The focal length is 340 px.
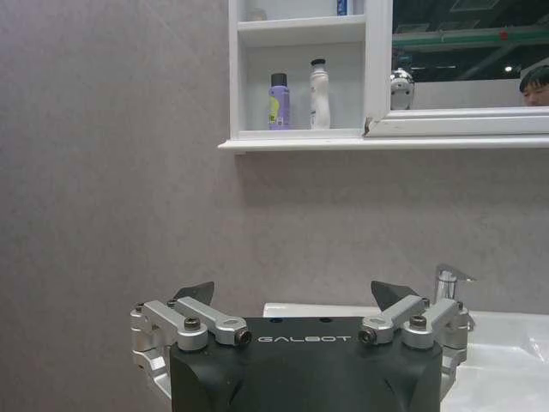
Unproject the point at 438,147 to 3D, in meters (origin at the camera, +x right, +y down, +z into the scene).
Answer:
(0.310, -0.121, 0.644)

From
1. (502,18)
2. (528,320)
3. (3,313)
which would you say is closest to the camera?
(502,18)

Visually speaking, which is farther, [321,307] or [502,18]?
[321,307]

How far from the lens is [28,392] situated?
3.196ft

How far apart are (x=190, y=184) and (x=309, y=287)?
1.270 ft

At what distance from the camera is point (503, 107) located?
0.633 m

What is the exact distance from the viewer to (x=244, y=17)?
723 millimetres

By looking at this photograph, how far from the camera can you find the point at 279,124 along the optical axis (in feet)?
2.319

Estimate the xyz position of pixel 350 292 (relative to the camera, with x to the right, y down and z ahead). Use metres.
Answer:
(0.177, 0.195, 0.808)

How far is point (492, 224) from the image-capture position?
74.8 centimetres

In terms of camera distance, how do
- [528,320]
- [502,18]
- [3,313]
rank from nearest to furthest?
1. [502,18]
2. [528,320]
3. [3,313]

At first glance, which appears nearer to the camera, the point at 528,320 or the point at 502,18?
the point at 502,18

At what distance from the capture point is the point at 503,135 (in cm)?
63.4

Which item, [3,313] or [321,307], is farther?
[3,313]

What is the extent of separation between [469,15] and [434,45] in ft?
0.264

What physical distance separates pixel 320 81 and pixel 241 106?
175 millimetres

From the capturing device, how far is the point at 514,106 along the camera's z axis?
0.651 metres

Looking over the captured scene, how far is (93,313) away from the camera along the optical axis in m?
0.917

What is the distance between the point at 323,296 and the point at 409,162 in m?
0.371

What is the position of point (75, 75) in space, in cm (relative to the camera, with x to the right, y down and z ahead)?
(-51.4, -34.5, 85.7)

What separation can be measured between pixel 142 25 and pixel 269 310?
29.79 inches

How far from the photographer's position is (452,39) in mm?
650

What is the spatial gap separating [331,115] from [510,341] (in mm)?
640
